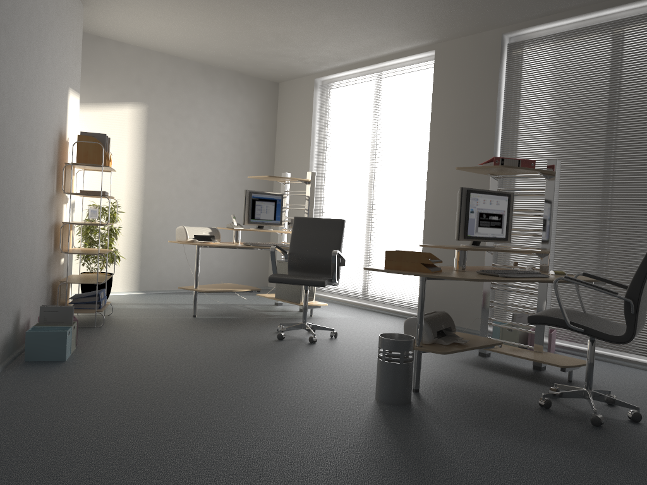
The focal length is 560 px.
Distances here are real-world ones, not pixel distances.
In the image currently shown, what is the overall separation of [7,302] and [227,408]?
5.47 ft

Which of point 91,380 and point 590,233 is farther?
point 590,233

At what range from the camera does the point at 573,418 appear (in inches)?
122

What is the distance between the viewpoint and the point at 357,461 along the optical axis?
2364mm

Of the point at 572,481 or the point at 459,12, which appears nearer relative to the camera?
the point at 572,481

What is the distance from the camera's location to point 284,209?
6.28 m

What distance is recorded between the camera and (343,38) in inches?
237

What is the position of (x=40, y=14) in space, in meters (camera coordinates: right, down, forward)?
(-1.99, -1.61, 3.95)

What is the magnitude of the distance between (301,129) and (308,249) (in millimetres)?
3103

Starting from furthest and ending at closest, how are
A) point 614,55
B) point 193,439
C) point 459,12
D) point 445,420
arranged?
point 459,12 → point 614,55 → point 445,420 → point 193,439

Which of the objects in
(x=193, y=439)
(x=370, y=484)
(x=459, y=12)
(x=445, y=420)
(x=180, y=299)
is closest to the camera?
(x=370, y=484)

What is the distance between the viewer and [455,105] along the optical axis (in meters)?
5.80

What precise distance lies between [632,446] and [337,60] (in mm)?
5369

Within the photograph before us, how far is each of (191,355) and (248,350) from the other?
1.49 feet

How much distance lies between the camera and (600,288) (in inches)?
117

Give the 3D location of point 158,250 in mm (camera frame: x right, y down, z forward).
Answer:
(-2080, 99, 7054)

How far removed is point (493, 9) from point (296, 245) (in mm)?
2748

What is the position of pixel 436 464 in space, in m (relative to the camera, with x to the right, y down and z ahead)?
(0.48, 0.95, 2.39)

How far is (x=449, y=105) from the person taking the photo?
586 cm

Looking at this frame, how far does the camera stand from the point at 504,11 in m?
5.02

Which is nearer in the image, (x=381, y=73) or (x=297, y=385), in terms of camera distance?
(x=297, y=385)

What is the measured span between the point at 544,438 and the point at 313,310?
135 inches

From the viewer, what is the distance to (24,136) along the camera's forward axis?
3.70 m
